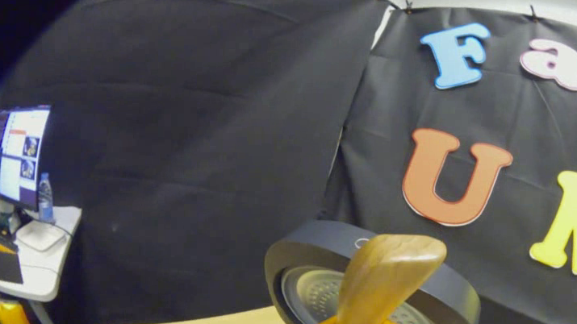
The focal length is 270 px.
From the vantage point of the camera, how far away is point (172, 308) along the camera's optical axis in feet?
2.413

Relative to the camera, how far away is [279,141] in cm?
82.4

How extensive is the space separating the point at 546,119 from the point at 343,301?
811 millimetres

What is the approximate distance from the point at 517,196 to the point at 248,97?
836 mm

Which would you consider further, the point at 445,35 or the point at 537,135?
the point at 445,35

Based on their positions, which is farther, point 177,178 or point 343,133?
point 343,133

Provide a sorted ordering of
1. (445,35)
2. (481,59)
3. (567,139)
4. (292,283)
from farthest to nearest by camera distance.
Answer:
(445,35) → (481,59) → (567,139) → (292,283)

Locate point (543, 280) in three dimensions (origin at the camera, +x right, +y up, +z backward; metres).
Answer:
(0.648, -0.317, -0.349)

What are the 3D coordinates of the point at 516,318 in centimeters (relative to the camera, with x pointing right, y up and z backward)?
(58.7, -45.0, -35.6)

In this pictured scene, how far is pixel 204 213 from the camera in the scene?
2.517ft

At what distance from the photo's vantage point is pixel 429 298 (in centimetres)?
11.2

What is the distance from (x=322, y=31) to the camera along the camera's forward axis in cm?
81.9

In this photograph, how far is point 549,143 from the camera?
44.0 cm

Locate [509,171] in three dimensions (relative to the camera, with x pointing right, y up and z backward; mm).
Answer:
(582, 7, -512)

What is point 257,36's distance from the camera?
0.753 metres

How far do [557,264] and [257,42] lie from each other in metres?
1.152

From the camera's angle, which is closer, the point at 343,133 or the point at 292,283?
the point at 292,283

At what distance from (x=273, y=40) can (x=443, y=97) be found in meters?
0.582

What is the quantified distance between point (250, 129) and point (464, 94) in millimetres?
669

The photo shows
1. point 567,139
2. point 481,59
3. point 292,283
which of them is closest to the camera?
point 292,283

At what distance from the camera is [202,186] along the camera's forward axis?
2.497 feet

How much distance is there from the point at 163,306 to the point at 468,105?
1281 mm

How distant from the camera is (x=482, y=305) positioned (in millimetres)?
446
